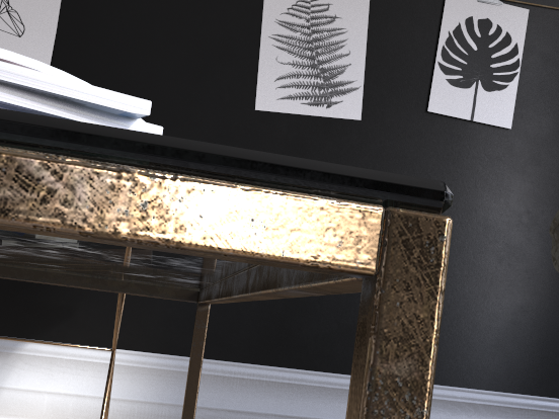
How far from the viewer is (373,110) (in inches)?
156

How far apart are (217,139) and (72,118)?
10.8 ft

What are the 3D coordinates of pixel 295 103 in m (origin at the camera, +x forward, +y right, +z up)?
(3.93, 0.07, 0.46)

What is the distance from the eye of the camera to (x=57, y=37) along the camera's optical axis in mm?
3828

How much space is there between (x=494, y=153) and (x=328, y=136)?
77 centimetres

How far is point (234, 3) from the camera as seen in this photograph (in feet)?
12.9

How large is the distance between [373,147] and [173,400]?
138 cm

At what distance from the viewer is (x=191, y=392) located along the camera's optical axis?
1.68 metres

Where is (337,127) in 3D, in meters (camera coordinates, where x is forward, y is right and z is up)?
(3.94, 0.26, 0.36)

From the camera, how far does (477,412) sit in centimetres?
387

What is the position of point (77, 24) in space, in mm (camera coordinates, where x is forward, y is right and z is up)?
(3845, -823, 756)

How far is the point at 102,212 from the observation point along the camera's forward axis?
283 millimetres

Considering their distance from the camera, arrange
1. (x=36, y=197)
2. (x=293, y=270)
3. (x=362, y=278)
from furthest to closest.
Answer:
(x=293, y=270)
(x=362, y=278)
(x=36, y=197)

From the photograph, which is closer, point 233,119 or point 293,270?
point 293,270

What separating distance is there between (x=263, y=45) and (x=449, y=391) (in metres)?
1.71

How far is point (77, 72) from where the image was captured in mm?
3824

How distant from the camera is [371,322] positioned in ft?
0.96

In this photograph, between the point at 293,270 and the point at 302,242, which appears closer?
the point at 302,242

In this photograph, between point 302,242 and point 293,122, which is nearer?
point 302,242

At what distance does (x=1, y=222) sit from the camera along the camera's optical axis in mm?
279

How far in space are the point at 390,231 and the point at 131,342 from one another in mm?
3539

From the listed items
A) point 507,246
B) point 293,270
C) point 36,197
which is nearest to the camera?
point 36,197

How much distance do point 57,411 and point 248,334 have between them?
0.81 m
